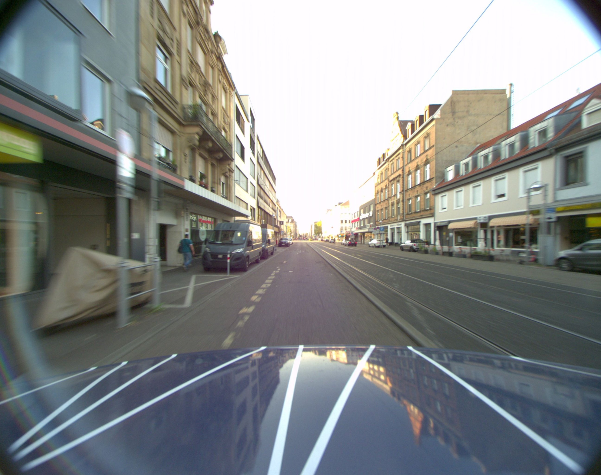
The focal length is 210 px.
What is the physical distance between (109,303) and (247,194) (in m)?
23.4

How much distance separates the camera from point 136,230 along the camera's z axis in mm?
8226

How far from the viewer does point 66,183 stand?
19.2 feet

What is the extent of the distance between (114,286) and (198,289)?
3.63 m

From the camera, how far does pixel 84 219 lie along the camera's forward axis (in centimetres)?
826

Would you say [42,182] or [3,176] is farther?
[42,182]

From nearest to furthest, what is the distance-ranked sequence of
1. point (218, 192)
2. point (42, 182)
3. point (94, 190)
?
point (42, 182), point (94, 190), point (218, 192)

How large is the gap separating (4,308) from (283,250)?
23.9 metres

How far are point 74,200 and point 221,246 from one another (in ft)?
17.6

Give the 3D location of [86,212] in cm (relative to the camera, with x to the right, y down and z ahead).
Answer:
(-831, -107, 815)

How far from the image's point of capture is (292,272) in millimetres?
10243

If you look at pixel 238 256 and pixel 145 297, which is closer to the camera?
pixel 145 297

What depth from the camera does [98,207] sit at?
8.15 metres

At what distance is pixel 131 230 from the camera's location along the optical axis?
8.01 m

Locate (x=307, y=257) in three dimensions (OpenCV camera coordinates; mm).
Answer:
(520, 1533, 18553)

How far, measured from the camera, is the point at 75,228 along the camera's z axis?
27.2 ft

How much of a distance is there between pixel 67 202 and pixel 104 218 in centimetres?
181

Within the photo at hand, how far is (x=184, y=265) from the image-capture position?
996 cm

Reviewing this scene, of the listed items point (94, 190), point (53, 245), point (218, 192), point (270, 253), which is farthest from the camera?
point (270, 253)

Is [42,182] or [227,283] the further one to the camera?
[227,283]

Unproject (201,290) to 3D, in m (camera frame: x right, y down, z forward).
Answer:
(-3.32, 1.66, 7.01)

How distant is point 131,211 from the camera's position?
8003mm

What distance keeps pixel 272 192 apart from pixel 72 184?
42.2 m
